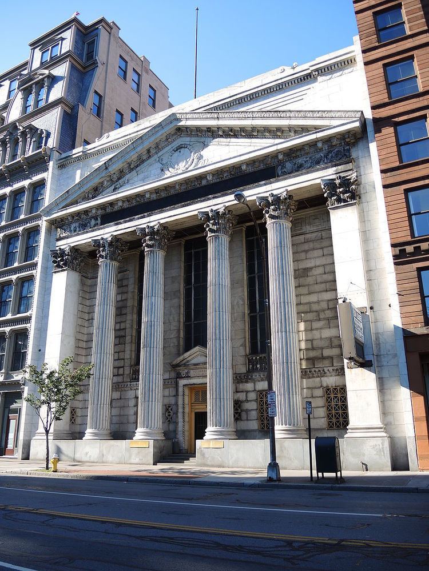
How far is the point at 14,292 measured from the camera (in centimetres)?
3678

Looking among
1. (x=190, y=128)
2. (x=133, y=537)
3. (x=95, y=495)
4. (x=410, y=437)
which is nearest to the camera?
(x=133, y=537)

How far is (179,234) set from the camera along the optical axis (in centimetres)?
3234

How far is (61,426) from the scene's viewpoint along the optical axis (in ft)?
99.0

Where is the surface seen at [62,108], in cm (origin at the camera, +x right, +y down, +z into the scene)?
(-1301, -1517, 4156)

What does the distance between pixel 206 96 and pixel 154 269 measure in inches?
482

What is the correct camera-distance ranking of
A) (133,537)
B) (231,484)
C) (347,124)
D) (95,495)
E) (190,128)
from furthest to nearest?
1. (190,128)
2. (347,124)
3. (231,484)
4. (95,495)
5. (133,537)

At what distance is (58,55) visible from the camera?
46500mm

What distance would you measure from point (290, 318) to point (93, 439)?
13319mm

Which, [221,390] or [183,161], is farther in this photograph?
[183,161]

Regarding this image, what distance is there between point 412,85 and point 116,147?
2002 cm

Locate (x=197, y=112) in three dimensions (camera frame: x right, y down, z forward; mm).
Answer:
(-1021, -10500, 29344)

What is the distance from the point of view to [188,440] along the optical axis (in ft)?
93.7

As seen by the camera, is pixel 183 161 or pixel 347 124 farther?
pixel 183 161

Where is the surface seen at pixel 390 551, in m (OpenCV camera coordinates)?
(2.47, 3.74, 6.80)

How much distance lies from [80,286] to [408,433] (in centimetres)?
2317

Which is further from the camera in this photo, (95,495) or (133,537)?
(95,495)

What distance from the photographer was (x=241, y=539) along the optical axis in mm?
7734

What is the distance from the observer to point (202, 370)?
29.2m

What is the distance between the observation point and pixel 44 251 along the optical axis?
35.6 metres

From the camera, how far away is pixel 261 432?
85.6 ft

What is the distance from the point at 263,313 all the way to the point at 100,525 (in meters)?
20.2

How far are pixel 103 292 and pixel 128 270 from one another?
4.02m
